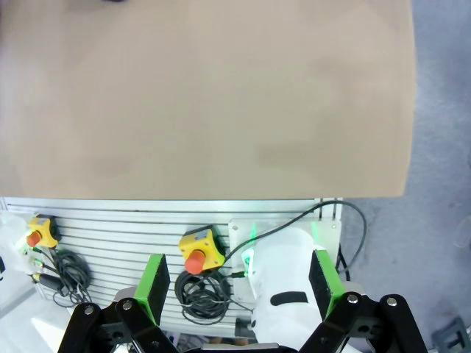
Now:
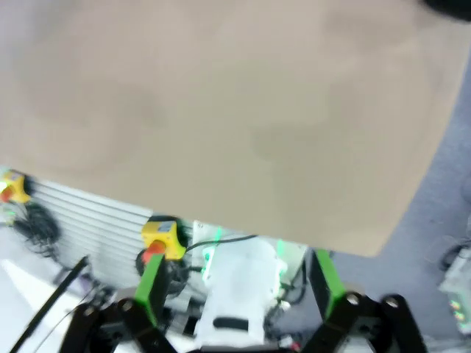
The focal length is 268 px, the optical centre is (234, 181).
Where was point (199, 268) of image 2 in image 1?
[242, 273]
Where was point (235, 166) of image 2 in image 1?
[261, 130]
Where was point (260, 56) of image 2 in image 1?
[261, 36]
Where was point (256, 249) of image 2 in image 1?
[293, 236]
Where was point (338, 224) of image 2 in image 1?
[361, 167]
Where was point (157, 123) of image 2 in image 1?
[189, 108]
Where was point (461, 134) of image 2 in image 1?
[451, 113]
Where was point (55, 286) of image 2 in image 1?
hidden
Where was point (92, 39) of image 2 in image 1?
[124, 50]
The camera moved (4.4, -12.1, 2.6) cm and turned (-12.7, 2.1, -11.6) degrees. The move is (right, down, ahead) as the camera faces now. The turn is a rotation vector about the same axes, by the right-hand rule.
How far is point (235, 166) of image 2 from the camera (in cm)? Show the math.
Match in image 1: (261, 130)
Lens distortion: small
Without the rotation = (261, 130) rotated by (12.7, -2.1, 11.6) degrees = (269, 71)
Disparity in y = 71 - 166 = -95 px
Pixels from centre = 71 - 181 = -110 px
Depth = (focal length · move down - pixels from centre · move ahead) / disparity = (268 · (-12.1) - (-110) · 2.6) / (-95) = (-3242.8 - (-286)) / (-95) = -2956.8 / (-95) = 31.1 cm
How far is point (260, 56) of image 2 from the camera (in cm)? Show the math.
Match in image 1: (261, 36)
Lens distortion: too large to triangulate
Depth by eye ≈ 23.9 cm
